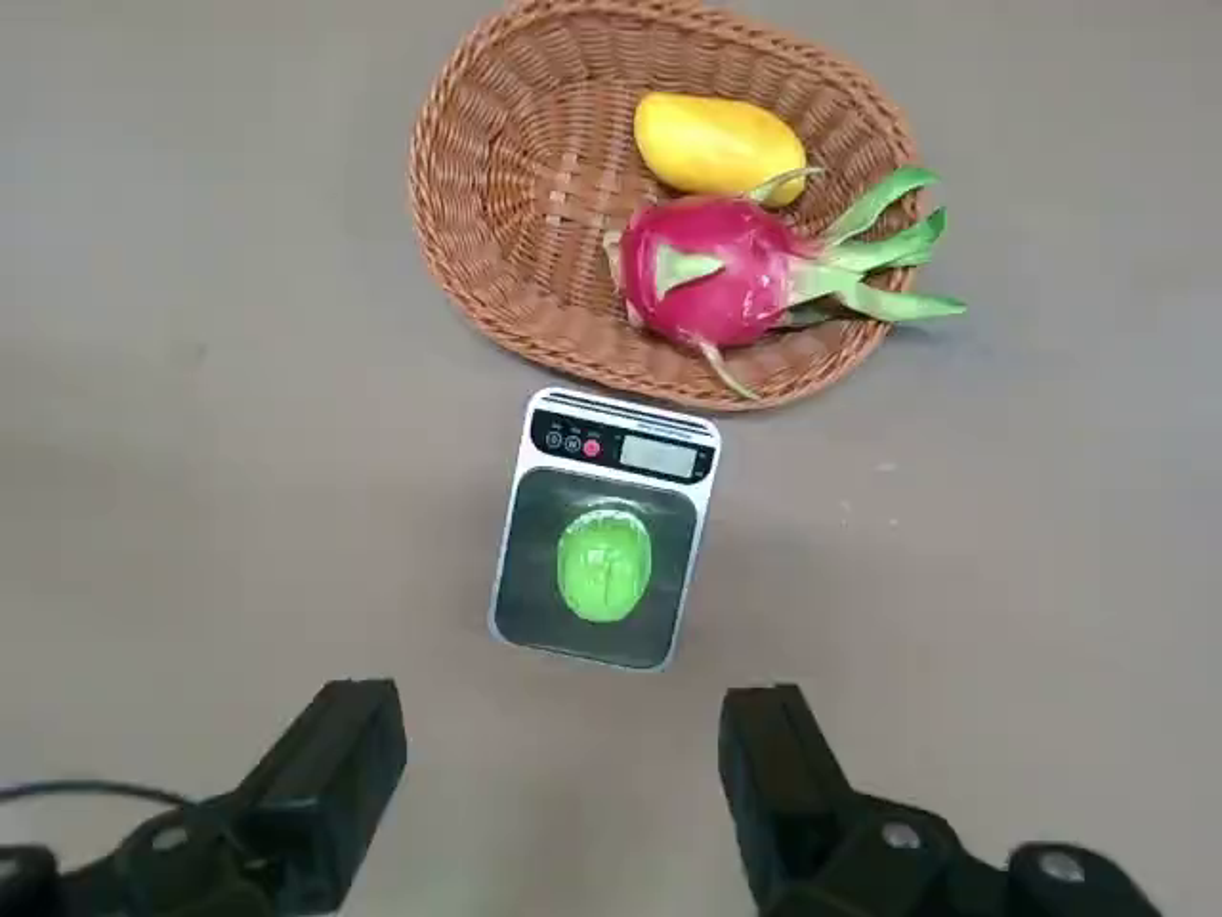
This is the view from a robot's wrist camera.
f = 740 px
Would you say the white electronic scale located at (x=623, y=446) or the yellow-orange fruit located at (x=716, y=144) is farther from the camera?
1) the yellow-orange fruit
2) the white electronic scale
2
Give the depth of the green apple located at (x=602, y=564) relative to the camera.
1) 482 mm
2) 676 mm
1
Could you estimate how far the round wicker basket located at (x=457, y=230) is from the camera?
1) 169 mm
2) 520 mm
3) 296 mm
2
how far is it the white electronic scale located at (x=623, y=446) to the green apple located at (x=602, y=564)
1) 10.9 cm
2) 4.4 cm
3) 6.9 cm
1
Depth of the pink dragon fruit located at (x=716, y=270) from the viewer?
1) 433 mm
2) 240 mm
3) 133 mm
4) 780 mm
1
